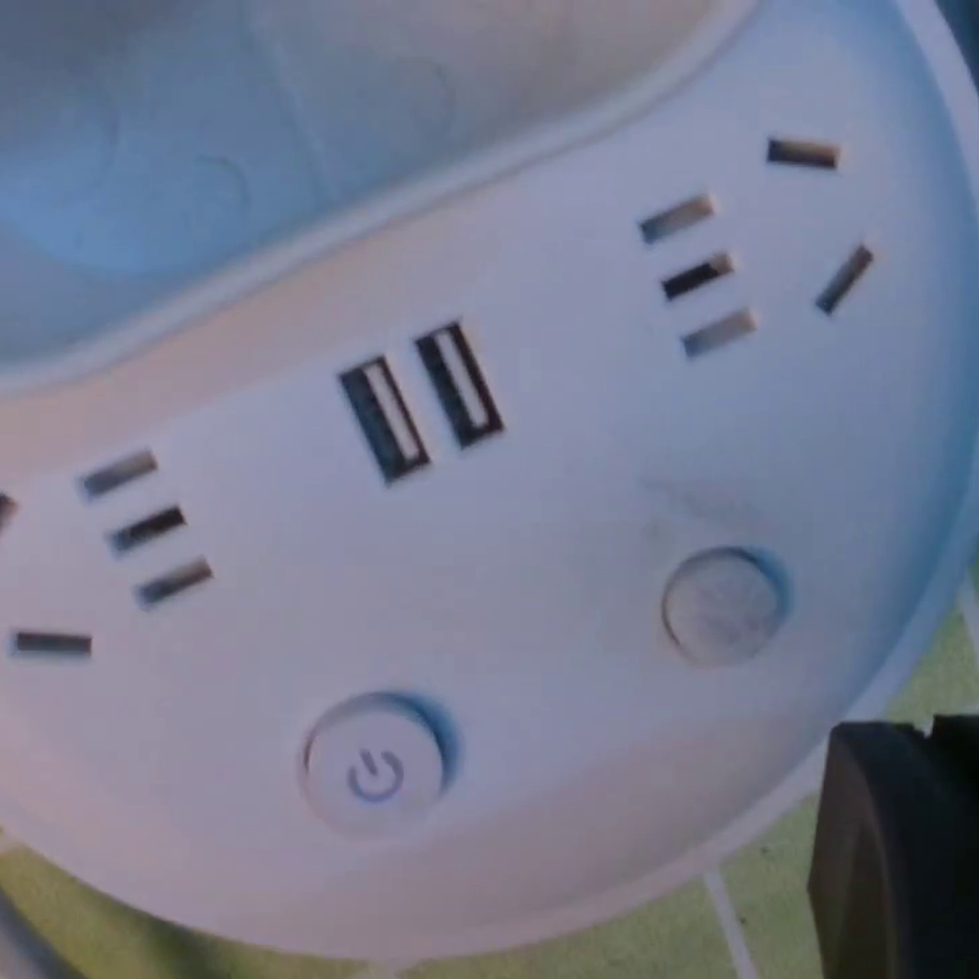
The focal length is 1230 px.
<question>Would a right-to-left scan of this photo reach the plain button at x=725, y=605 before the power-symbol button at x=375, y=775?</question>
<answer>Yes.</answer>
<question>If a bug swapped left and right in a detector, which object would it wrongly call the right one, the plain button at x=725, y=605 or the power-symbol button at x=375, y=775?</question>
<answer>The power-symbol button.</answer>
